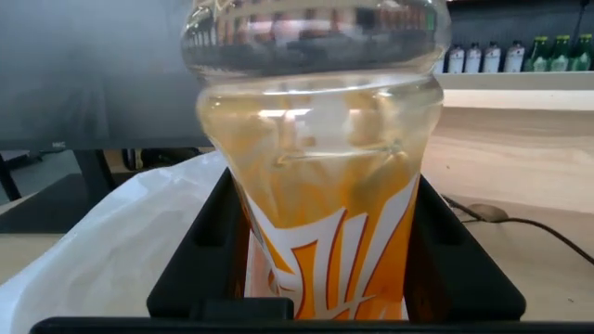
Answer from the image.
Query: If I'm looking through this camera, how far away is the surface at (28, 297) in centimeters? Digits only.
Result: 15.1
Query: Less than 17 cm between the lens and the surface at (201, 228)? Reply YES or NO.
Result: YES.
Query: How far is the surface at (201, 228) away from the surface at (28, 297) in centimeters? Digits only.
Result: 13.2
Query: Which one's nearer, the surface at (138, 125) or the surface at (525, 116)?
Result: surface at (525, 116)
